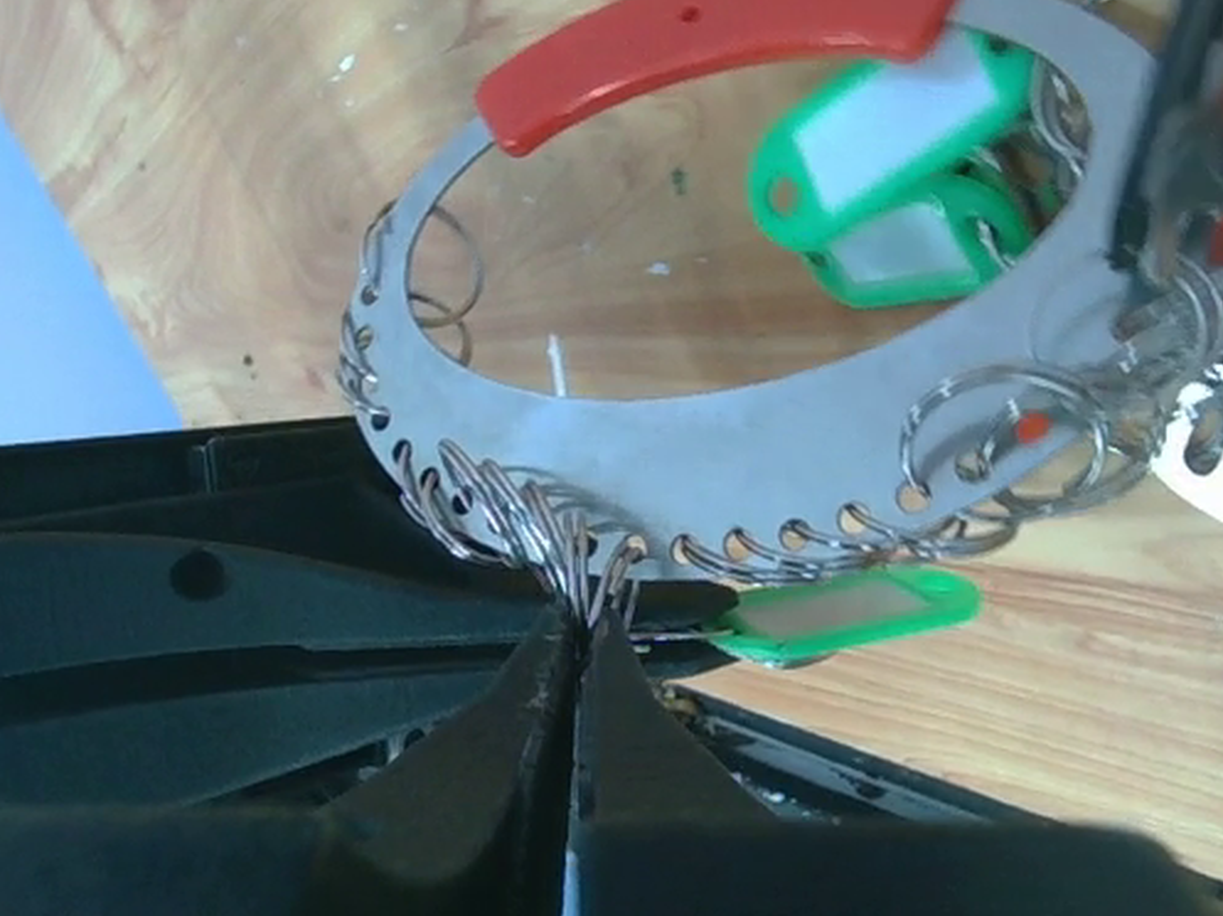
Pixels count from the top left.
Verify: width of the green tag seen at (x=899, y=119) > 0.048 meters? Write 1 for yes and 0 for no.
0

